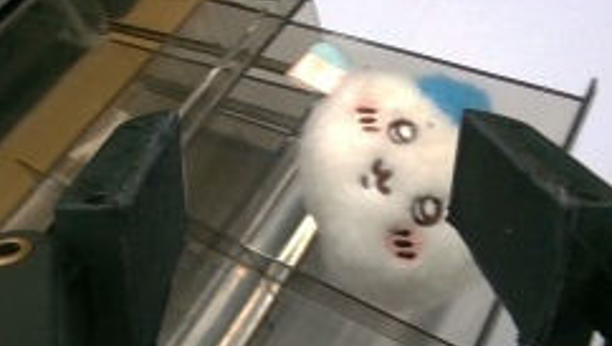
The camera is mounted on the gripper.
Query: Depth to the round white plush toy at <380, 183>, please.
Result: 13.3 cm.
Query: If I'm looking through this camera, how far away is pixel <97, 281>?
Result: 7.7 cm.
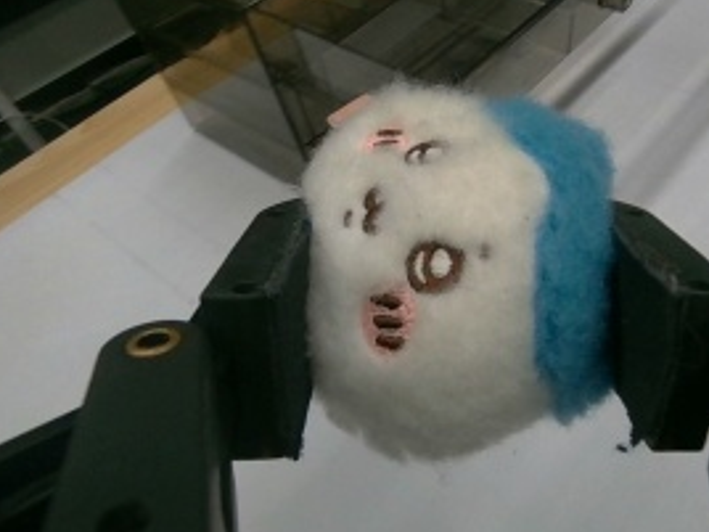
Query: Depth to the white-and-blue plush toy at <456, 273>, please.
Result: 9.1 cm.
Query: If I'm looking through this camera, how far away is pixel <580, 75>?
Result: 31.1 cm.
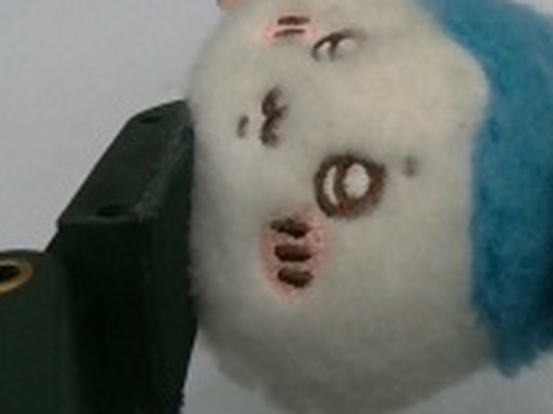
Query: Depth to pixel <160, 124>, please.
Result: 10.4 cm.
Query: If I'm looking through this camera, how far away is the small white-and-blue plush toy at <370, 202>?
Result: 9.1 cm.
